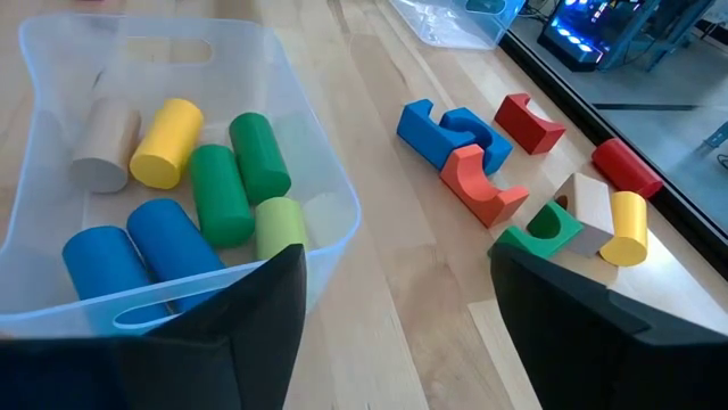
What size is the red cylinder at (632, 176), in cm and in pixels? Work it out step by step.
True size ≈ 6.4 cm
Edges: (601, 145), (650, 195)
Size in pixels = √((650 − 601)² + (195 − 145)²) = 70 px
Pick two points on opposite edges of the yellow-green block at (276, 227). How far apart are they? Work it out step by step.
True size ≈ 2.7 cm
Edges: (256, 230), (304, 223)
Size in pixels = √((304 − 256)² + (230 − 223)²) = 49 px
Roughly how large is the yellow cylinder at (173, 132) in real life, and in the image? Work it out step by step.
True size ≈ 6.5 cm
Edges: (147, 185), (189, 101)
Size in pixels = √((189 − 147)² + (185 − 101)²) = 94 px
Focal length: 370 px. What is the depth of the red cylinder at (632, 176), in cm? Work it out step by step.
Depth = focal length × true size ÷ size in pixels = 370 × 6.4 ÷ 70 = 33.8 cm
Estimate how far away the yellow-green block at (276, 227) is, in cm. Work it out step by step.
Depth = focal length × true size ÷ size in pixels = 370 × 2.7 ÷ 49 = 20.4 cm
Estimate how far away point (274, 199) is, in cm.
21.9
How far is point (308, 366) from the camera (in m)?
0.192
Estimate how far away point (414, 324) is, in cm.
22.1
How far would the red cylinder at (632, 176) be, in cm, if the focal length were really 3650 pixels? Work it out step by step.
Depth = focal length × true size ÷ size in pixels = 3650 × 6.4 ÷ 70 = 333.7 cm
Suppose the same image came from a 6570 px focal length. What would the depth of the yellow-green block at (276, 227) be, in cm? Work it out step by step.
Depth = focal length × true size ÷ size in pixels = 6570 × 2.7 ÷ 49 = 362.0 cm
